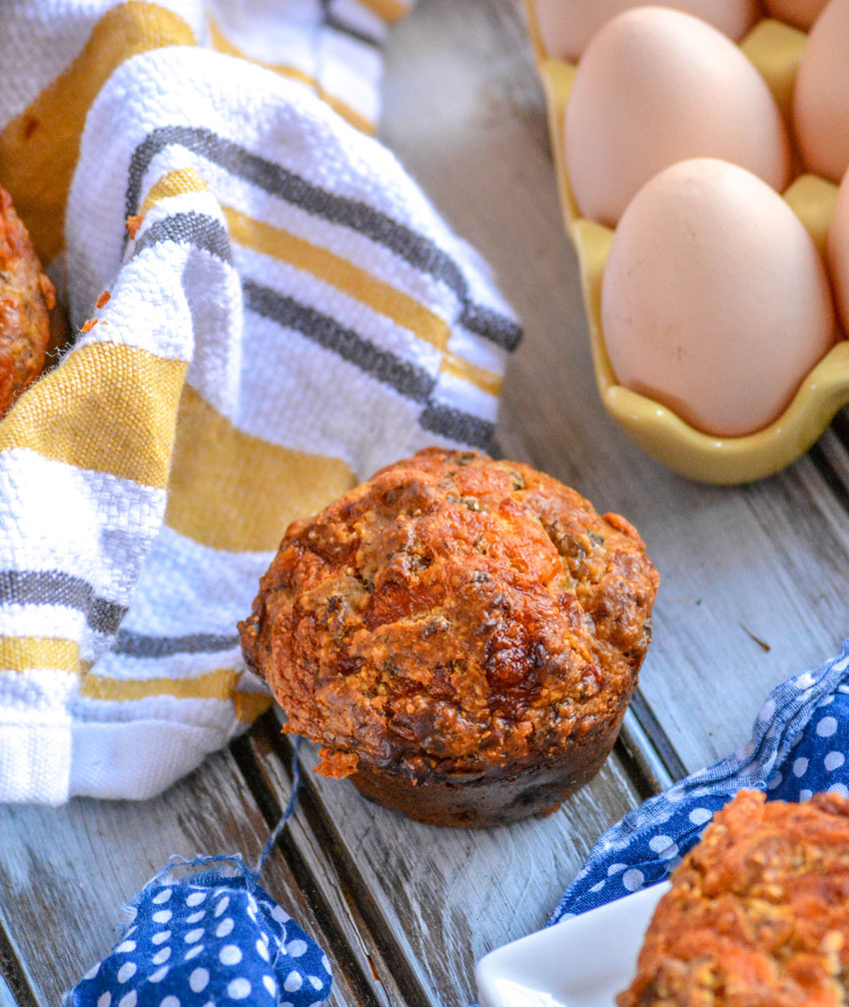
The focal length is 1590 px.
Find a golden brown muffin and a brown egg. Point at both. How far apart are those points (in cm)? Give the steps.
Golden brown muffin: pixel (457, 635), depth ≈ 28.2 cm
Brown egg: pixel (714, 298), depth ≈ 30.9 cm
Offset across the image ≈ 8.1 cm
Depth offset = 30.9 - 28.2 = 2.7 cm
Straight-line distance = √(offset across the image² + depth offset²) = √(8.1² + 2.7²) = 8.5 cm
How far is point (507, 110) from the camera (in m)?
0.394
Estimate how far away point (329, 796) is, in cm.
32.2
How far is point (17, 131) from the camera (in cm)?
34.0
